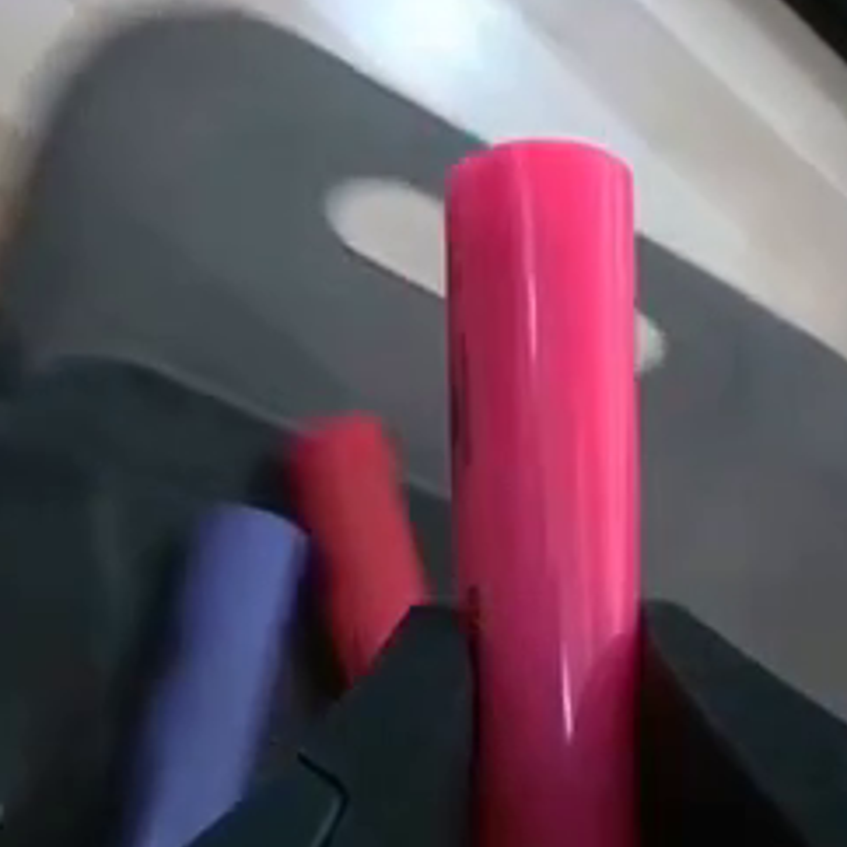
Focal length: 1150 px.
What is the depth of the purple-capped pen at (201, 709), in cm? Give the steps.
Actual size: about 1.8 cm
Opposite edges: (153, 697), (265, 726)
Size in pixels = sqrt((265 - 153)^2 + (726 - 697)^2) = 116 px
Depth = focal length * actual size / size in pixels = 1150 * 1.8 / 116 = 17.8 cm
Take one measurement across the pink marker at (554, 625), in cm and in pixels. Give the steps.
Actual size: about 1.4 cm
Opposite edges: (474, 627), (635, 625)
Size in pixels = sqrt((635 - 474)^2 + (627 - 625)^2) = 161 px
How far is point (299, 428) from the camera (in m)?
0.220
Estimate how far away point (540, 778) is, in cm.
9.1
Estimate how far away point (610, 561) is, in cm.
9.6
